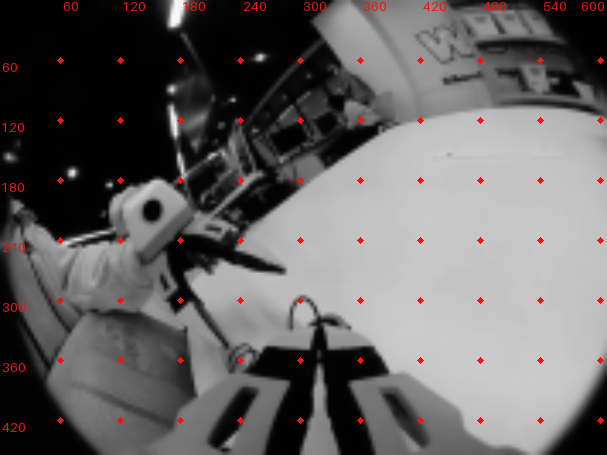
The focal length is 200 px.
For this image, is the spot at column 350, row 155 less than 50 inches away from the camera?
Yes.
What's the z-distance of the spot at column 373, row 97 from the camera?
74.3 inches.
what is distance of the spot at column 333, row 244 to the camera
11.5 inches.
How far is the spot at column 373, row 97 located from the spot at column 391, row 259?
95.2 inches.
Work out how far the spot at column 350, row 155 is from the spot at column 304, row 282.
25.5 inches.
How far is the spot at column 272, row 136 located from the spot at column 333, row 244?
101.4 inches.
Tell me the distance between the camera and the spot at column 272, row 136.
96.2 inches.
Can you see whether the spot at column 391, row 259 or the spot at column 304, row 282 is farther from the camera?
The spot at column 304, row 282.
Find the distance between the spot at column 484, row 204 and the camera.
7.0 inches.
